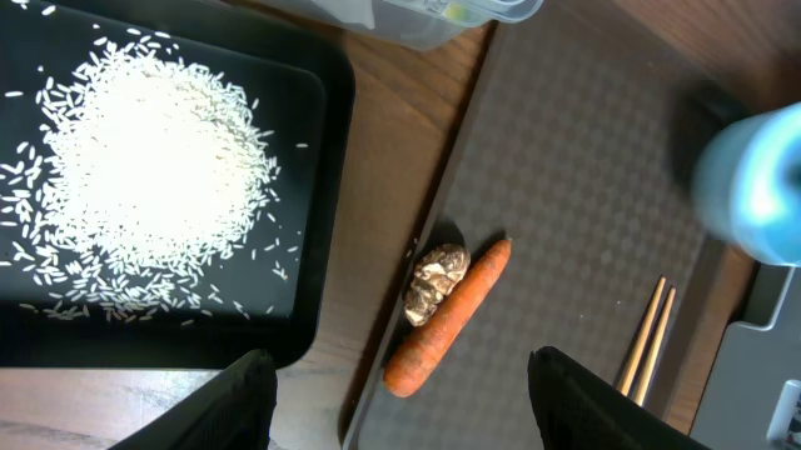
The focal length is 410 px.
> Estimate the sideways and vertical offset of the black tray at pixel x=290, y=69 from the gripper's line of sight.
2.7 inches left and 1.9 inches up
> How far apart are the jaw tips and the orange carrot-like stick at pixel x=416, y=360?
7.1 inches
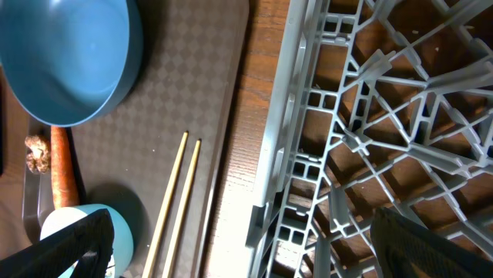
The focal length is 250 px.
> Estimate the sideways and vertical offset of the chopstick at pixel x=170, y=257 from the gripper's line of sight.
3.6 inches left and 7.6 inches down
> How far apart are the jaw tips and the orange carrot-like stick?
13.6 inches
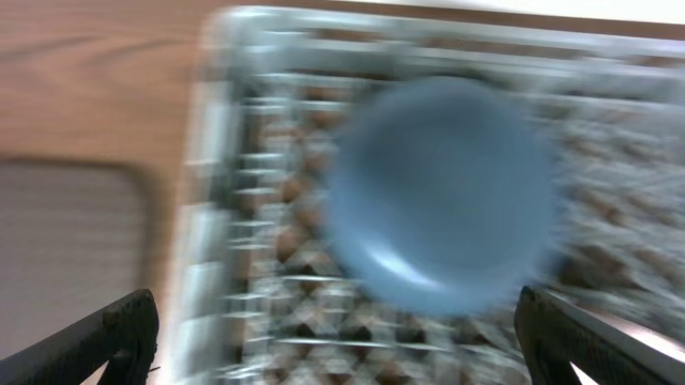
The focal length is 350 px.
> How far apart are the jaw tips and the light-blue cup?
7.0 inches
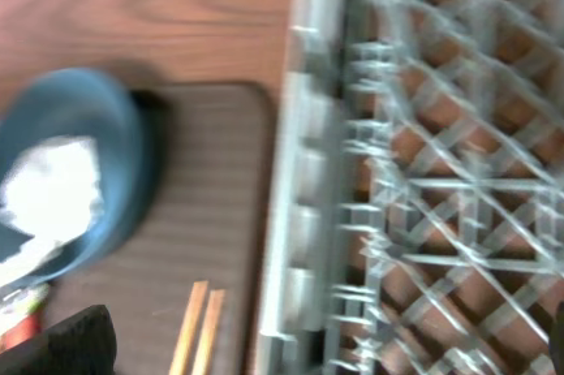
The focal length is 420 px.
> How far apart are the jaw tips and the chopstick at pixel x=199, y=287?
11.8 inches
